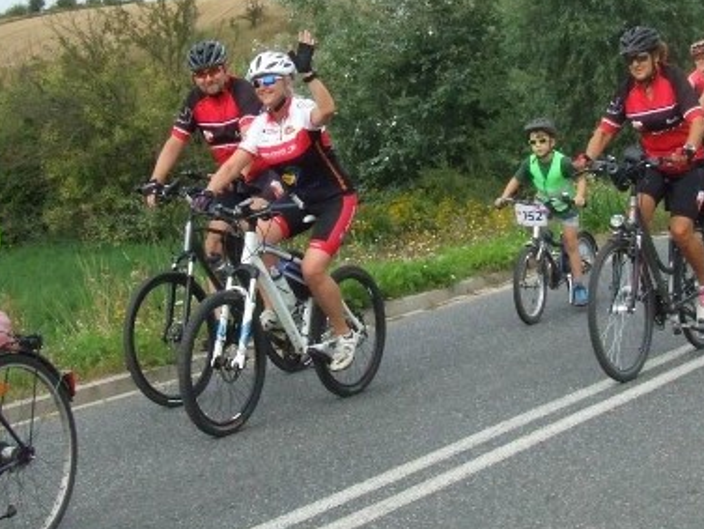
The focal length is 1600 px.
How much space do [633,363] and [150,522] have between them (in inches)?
147

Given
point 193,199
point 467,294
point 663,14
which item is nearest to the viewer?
point 193,199

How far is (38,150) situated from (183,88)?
459cm

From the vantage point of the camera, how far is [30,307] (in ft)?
61.6

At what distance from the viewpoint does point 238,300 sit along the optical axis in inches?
335

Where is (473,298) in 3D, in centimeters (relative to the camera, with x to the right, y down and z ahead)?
(107, 30, 1417)

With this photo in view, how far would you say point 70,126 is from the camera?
3991 centimetres

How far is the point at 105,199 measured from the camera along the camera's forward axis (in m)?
39.6

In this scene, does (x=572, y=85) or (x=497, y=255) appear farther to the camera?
(x=572, y=85)

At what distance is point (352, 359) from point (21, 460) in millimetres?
3324

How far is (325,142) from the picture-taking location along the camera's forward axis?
9.31m

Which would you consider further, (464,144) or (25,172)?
(25,172)

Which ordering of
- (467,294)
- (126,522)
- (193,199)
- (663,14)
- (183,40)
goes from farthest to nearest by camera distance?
(183,40), (663,14), (467,294), (193,199), (126,522)

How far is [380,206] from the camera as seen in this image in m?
30.3

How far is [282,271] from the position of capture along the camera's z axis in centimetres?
904

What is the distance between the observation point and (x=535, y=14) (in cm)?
3190

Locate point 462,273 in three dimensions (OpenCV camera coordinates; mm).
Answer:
(1032, 89, 15012)

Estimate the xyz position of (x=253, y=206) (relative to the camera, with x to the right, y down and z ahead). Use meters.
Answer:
(-0.53, -0.31, 8.62)

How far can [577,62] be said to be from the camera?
3200 cm

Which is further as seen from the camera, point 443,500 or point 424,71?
point 424,71

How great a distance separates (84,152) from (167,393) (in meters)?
30.6

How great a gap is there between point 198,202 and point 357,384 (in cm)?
163

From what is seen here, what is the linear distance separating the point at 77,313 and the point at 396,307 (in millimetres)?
3066
